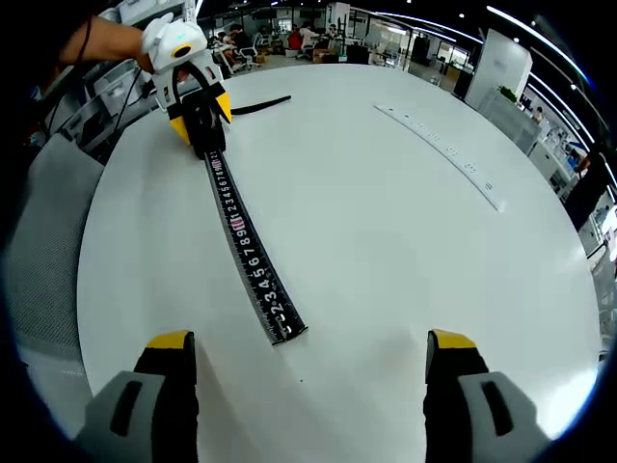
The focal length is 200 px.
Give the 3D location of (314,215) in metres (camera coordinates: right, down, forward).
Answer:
(0.003, -0.022, 0.184)

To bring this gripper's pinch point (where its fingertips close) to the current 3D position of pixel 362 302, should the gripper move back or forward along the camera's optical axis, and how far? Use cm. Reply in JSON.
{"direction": "forward", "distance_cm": 2.0}

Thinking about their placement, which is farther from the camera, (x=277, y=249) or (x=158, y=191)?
(x=158, y=191)

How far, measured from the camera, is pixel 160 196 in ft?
0.644

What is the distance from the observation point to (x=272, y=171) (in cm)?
21.3

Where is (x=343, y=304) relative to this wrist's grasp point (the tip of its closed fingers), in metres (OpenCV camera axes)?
(0.020, -0.014, 0.019)

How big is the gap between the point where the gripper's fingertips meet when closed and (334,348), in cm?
1.8

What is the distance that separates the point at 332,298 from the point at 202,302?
0.101m

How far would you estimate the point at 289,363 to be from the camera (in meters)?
0.121

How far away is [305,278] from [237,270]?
0.179 feet

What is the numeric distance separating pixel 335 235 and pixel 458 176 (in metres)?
0.222

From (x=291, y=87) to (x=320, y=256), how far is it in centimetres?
42.5

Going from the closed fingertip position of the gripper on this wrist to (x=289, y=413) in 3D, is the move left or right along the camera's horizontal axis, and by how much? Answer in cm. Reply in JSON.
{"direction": "left", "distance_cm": 1.9}

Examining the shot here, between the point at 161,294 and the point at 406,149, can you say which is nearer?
the point at 161,294

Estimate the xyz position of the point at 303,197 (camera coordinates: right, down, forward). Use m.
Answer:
(-0.008, -0.041, 0.195)

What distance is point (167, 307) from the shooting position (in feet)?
0.439

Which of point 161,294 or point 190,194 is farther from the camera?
point 190,194

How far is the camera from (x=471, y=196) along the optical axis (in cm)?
21.3

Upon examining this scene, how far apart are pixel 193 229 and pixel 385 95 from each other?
1.588ft

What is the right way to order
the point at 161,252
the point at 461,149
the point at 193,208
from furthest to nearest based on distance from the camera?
the point at 461,149, the point at 193,208, the point at 161,252

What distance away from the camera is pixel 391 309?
142mm

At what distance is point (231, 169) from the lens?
21.6cm

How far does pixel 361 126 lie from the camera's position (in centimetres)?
27.5

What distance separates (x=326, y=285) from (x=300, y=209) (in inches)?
2.93

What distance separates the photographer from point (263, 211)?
0.185 metres

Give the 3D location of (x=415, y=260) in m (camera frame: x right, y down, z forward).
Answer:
(0.092, 0.019, 0.163)

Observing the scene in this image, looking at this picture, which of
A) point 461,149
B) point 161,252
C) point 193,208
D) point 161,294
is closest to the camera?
point 161,294
